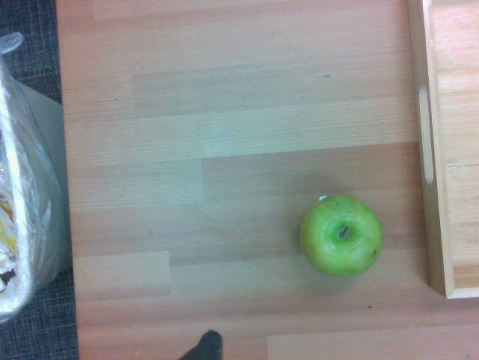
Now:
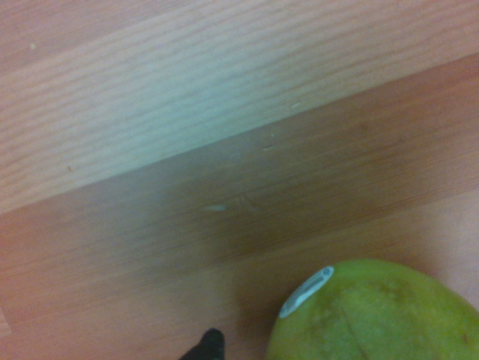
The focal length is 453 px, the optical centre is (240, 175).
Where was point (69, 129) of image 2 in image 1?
[257, 143]
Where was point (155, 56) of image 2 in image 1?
[289, 129]
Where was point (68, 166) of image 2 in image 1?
[253, 154]
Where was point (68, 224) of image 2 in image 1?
[248, 172]
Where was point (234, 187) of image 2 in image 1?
[302, 174]
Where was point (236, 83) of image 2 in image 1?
[311, 143]
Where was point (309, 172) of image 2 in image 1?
[326, 174]
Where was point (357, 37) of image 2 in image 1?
[349, 139]
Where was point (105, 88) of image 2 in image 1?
[272, 134]
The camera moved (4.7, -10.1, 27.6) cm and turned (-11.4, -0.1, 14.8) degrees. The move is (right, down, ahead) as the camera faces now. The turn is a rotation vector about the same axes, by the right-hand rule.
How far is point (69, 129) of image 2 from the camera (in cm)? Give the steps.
In image 1: (257, 143)
Lens distortion: small
Without the rotation = (257, 143) rotated by (11.4, 0.1, -14.8) degrees = (237, 47)
Shift in x = 237 - 69 = 168 px
Pixels from centre = 237 - 240 = -3 px
Depth = (focal length * move right - pixels from centre * move ahead) / shift = (453 * 4.7 - (-3) * 27.6) / 168 = (2129.1 - (-82.8)) / 168 = 2211.9 / 168 = 13.2 cm
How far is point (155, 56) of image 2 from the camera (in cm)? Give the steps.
In image 1: (289, 129)
Lens distortion: small
Without the rotation = (289, 129) rotated by (11.4, 0.1, -14.8) degrees = (266, 24)
Shift in x = 266 - 155 = 111 px
Pixels from centre = 266 - 240 = 26 px
Depth = (focal length * move right - pixels from centre * move ahead) / shift = (453 * 4.7 - 26 * 27.6) / 111 = (2129.1 - 717.6) / 111 = 1411.5 / 111 = 12.7 cm
